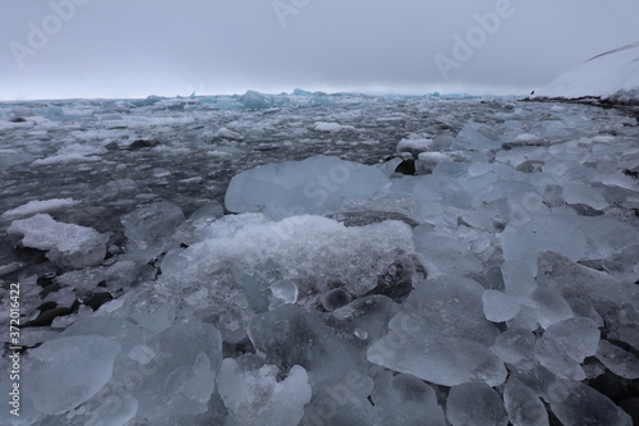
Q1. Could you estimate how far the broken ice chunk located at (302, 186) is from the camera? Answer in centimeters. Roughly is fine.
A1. Somewhere near 192 cm.

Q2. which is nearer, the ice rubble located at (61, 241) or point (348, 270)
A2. Point (348, 270) is nearer.

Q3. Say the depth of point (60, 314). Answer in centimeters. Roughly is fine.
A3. Looks like 119 cm.

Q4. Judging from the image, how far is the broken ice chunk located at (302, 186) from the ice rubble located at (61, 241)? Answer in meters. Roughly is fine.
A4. Estimated: 1.05 m.

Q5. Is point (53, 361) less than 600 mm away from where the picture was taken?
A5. No

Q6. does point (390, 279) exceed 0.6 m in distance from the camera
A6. Yes

